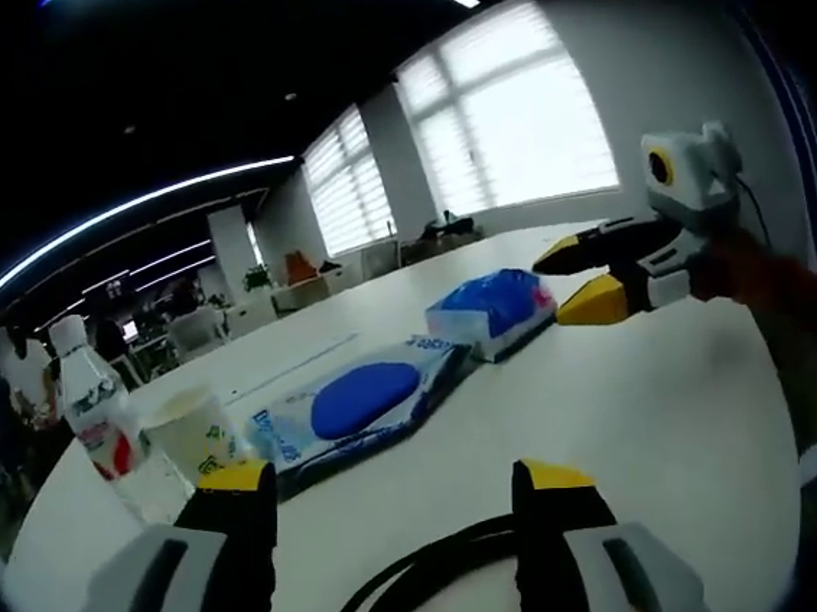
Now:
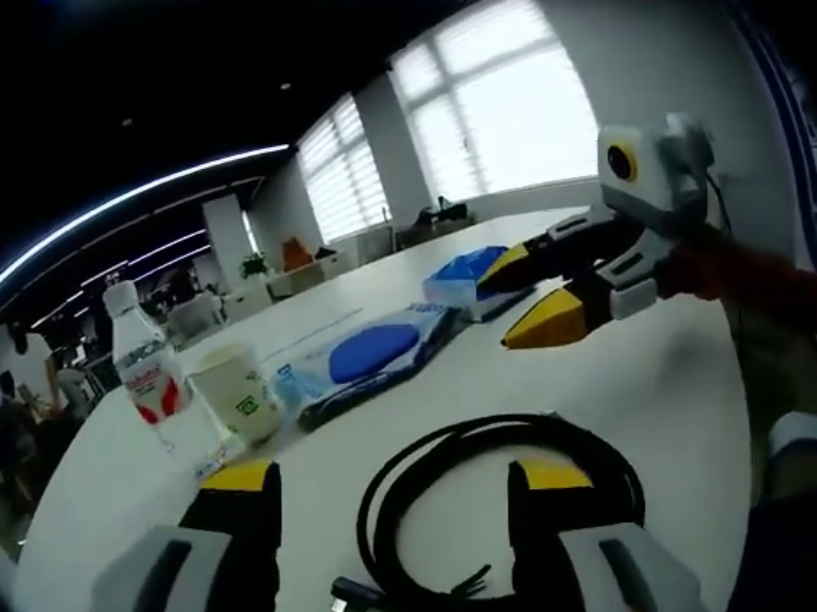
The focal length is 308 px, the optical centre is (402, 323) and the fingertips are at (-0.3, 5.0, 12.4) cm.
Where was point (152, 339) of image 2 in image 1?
[97, 387]
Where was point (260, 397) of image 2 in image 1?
[225, 456]
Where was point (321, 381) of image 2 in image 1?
[301, 434]
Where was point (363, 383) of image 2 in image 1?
[347, 445]
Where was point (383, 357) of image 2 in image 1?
[375, 407]
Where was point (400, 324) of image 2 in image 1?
[399, 363]
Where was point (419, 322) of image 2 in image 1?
[420, 362]
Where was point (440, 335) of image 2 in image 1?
[445, 381]
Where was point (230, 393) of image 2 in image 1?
[190, 450]
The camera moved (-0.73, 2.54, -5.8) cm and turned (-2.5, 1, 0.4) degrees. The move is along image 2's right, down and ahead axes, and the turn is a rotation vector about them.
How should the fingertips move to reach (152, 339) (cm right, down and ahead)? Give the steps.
In image 1: (97, 387)
Lens distortion: too large to triangulate
Depth ≈ 18.1 cm
Right of the camera ≈ -19.7 cm
Down from the camera ≈ 1.3 cm
Offset = (right, down, depth) − fingertips = (-19.7, 1.3, 18.1) − (-0.3, 5.0, 12.4) = (-19.4, -3.7, 5.7) cm
If I closed now, would that point be between the fingertips? no
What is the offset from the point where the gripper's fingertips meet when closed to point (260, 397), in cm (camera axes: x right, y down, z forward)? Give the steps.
In image 1: (225, 456)
Lens distortion: too large to triangulate
Depth ≈ 24.0 cm
Right of the camera ≈ -12.3 cm
Down from the camera ≈ 6.4 cm
Offset = (right, down, depth) − fingertips = (-12.3, 6.4, 24.0) − (-0.3, 5.0, 12.4) = (-12.0, 1.4, 11.6) cm
If I closed now, would that point be between the fingertips? no
